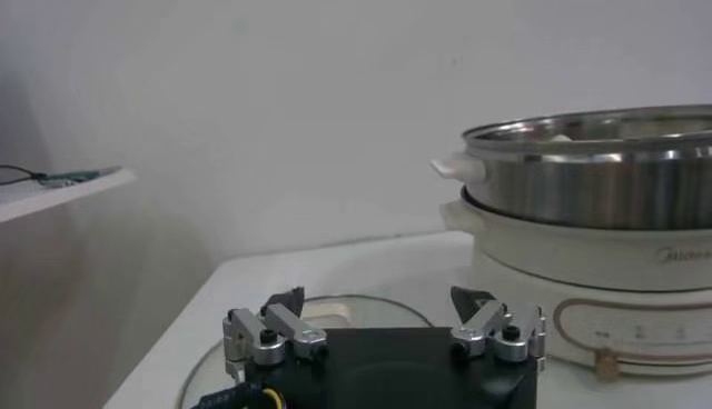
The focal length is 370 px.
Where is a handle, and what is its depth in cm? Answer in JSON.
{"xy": [463, 168], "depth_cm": 37.7}
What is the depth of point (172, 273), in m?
0.761
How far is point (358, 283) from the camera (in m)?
0.574
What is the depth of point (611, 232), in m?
0.287
